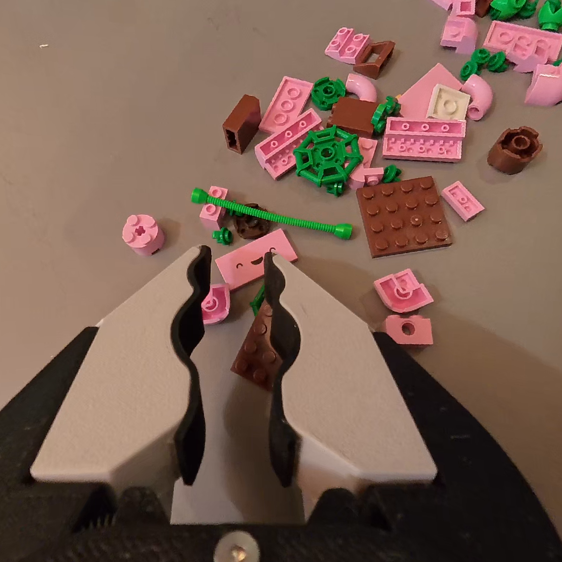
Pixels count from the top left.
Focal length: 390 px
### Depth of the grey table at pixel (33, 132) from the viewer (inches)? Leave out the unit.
7.7

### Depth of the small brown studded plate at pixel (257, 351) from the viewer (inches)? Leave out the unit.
5.9

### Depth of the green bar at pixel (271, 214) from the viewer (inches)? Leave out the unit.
6.5

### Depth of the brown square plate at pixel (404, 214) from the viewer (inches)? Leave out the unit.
6.7

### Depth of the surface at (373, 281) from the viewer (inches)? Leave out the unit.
6.4

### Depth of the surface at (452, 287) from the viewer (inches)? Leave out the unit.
6.4

